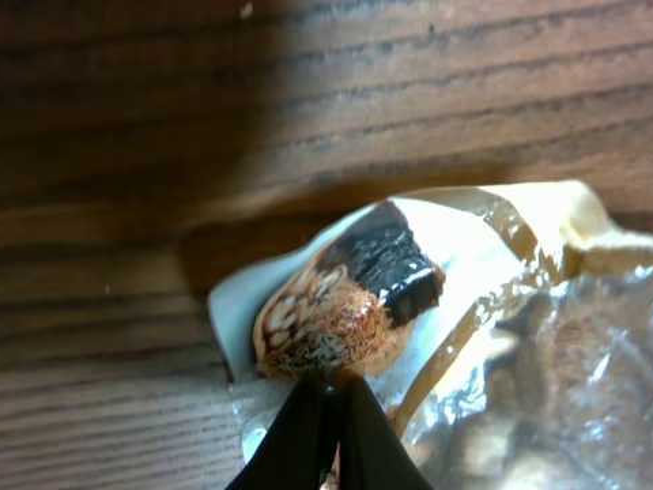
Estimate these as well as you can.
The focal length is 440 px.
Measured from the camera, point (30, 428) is 8.1 cm away.
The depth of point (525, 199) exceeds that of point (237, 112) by 2.1 cm.
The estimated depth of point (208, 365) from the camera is 8.5 cm.
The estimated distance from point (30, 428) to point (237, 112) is 7.1 cm.
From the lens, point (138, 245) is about 6.9 cm away.
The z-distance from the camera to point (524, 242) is 8.7 cm.
